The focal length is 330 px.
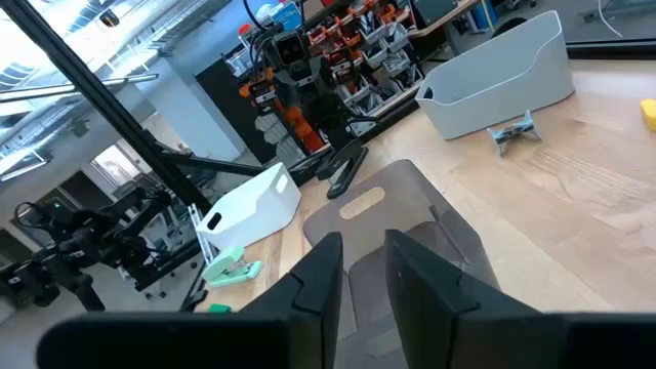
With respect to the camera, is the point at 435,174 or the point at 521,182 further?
the point at 435,174

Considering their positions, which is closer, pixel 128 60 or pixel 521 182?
pixel 521 182

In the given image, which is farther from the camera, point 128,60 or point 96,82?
point 128,60

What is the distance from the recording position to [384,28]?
7.096 ft

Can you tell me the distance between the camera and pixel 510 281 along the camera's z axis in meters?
0.263

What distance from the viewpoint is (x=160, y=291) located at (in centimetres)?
77.4

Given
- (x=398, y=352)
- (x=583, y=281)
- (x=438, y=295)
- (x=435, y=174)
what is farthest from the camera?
(x=435, y=174)

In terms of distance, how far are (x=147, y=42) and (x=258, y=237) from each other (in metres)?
4.644

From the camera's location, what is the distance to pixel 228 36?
4.342 meters

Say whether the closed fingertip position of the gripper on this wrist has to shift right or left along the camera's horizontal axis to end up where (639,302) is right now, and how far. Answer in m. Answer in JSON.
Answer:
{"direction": "right", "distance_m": 0.177}

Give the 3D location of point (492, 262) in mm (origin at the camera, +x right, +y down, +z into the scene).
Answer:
(142, 65, 287)

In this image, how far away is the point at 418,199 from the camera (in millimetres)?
367

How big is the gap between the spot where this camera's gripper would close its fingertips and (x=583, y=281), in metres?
0.210

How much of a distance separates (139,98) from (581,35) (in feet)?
16.299

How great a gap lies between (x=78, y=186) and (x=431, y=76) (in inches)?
189.26

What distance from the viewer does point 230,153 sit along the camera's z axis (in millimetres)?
4799

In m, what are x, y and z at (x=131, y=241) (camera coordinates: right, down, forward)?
(-0.492, 0.134, 0.821)

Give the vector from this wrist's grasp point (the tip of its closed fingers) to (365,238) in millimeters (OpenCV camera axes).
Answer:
(32, 41, 281)

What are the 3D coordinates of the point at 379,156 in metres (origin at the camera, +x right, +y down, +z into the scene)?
(0.097, -0.060, 0.638)

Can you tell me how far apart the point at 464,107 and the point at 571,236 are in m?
0.257

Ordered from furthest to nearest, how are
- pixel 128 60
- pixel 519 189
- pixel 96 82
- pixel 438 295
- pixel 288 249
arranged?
1. pixel 128 60
2. pixel 96 82
3. pixel 288 249
4. pixel 519 189
5. pixel 438 295

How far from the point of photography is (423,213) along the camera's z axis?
37.7 centimetres

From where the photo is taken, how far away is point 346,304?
0.353 m

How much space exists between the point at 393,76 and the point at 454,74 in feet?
5.977

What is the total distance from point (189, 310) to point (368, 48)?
2.074 meters

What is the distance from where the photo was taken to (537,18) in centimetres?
46.4

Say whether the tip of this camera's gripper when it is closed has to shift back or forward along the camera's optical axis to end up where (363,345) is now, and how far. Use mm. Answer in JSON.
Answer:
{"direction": "forward", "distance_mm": 187}
